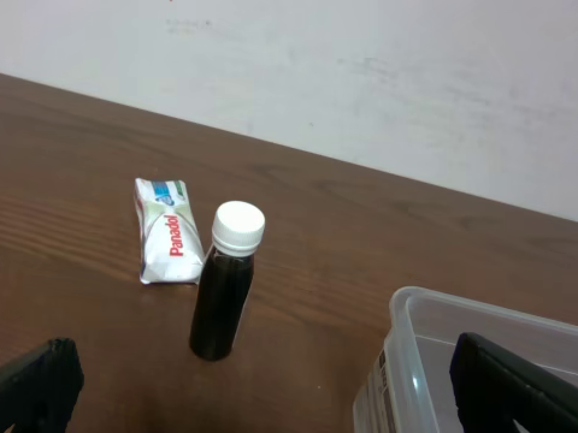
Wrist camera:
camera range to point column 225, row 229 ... 22 cm
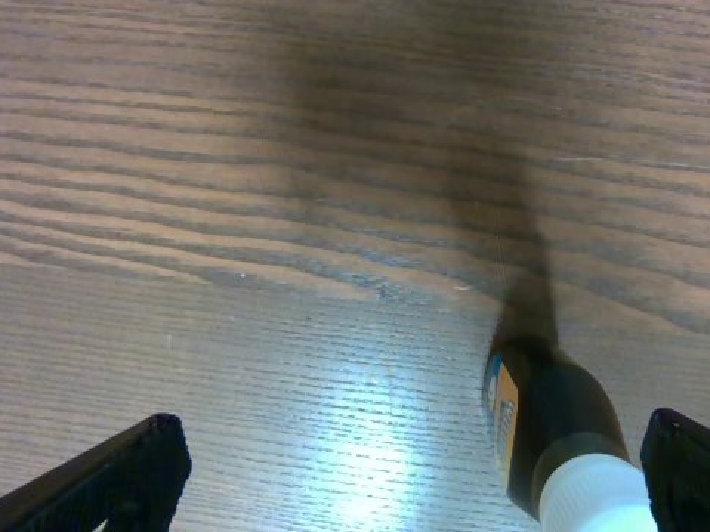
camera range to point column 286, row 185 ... 21 cm
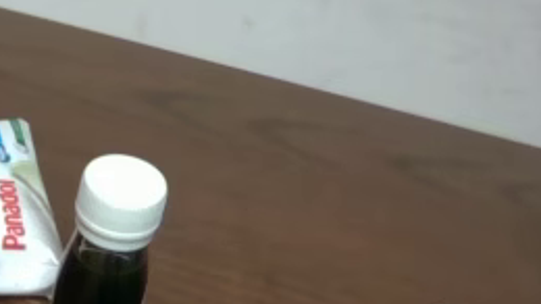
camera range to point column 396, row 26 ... 59 cm
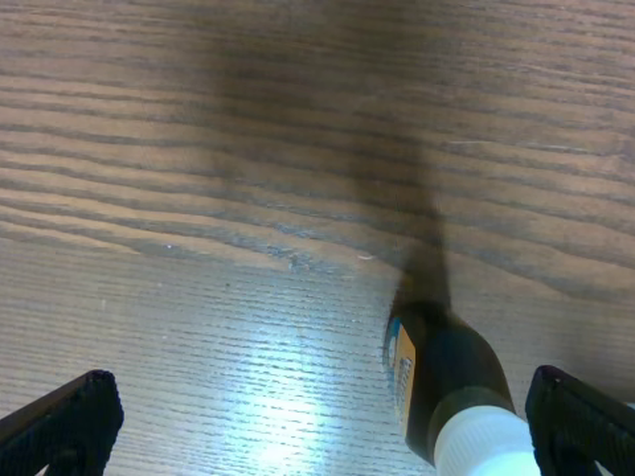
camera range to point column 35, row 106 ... 21 cm
